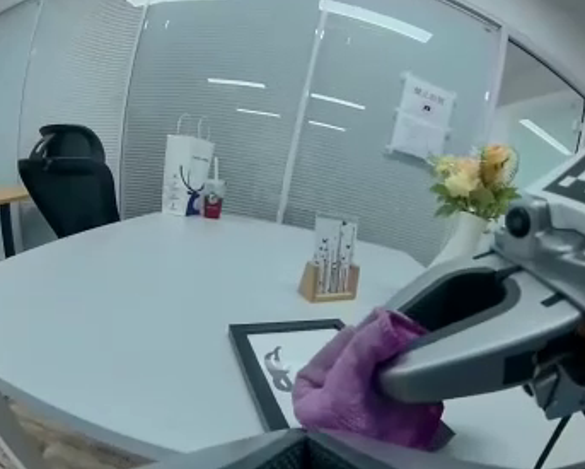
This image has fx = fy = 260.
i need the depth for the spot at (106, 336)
Relative to the camera, the spot at (106, 336) sits at a depth of 22.2 cm.
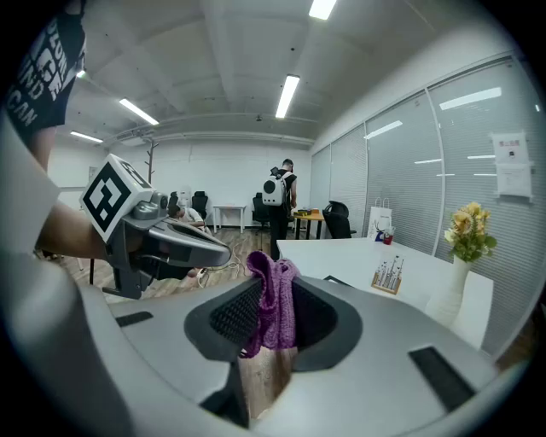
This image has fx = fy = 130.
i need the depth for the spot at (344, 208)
Relative to the camera, the spot at (344, 208) sits at a depth of 117.9 cm.
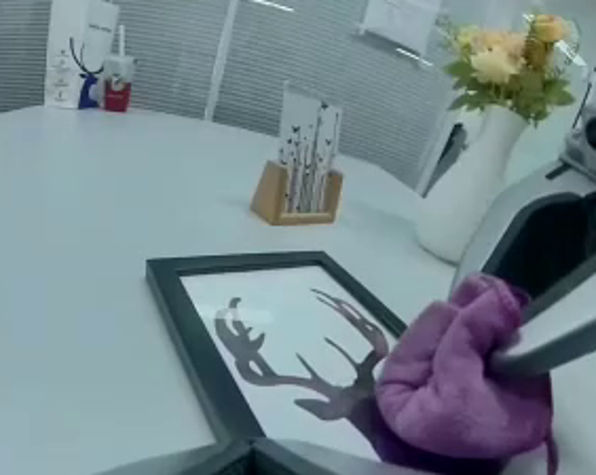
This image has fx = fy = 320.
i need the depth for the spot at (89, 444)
Relative to the camera, the spot at (89, 444) sits at a depth of 8.7 cm.
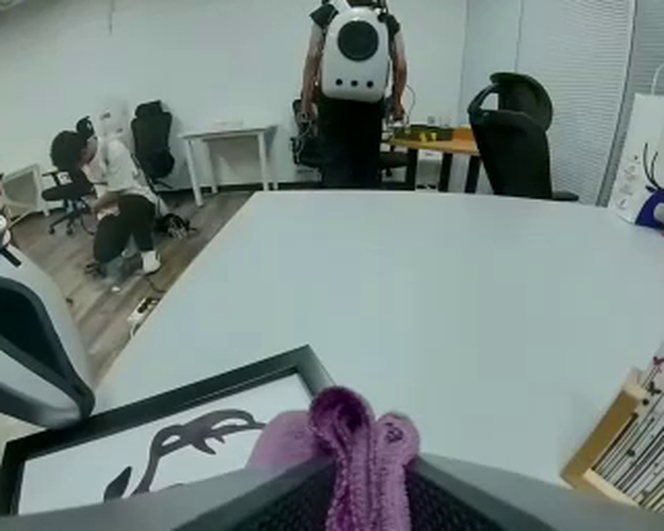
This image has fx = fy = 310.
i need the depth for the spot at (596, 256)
Relative to the camera, the spot at (596, 256) sits at a depth of 35.1 cm.
